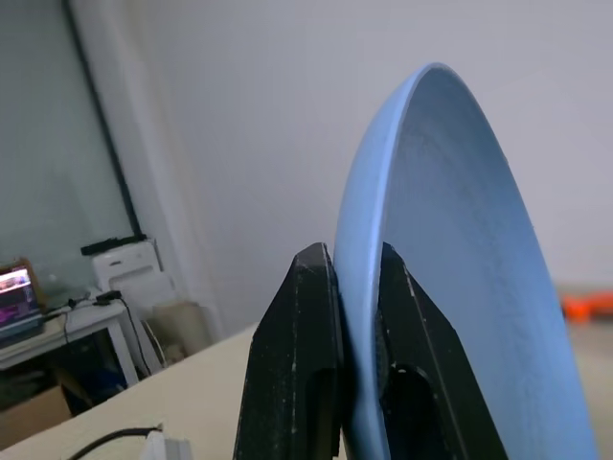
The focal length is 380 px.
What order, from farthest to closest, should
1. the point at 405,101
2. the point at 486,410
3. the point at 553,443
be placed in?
the point at 553,443 → the point at 405,101 → the point at 486,410

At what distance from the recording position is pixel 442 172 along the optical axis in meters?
0.161

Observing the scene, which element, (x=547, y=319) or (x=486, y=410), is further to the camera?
(x=547, y=319)

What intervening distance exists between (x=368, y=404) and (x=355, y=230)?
32 millimetres

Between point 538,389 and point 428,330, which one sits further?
point 538,389

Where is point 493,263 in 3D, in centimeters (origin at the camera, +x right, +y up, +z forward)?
(9.6, -1.7, 18.8)

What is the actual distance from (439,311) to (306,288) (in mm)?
24

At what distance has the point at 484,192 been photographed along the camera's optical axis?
0.604ft

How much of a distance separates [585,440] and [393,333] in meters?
0.181

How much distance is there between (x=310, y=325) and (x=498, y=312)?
6.20 inches

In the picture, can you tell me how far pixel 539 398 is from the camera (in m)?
0.178

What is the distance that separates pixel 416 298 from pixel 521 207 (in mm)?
163

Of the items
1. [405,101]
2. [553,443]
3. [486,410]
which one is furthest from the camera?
[553,443]

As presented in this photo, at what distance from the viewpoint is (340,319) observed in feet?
0.228

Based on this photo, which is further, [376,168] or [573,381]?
[573,381]

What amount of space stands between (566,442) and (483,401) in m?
0.161

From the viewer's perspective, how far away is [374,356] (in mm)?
63

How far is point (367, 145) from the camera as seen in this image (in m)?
0.093

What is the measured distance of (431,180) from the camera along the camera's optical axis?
0.155 metres

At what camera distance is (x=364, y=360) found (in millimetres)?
64

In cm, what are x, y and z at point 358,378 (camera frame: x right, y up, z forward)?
(1.0, -2.5, 6.4)

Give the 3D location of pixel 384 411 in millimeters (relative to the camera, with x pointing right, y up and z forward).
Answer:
(14, -30, 61)

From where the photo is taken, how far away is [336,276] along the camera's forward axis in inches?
2.95
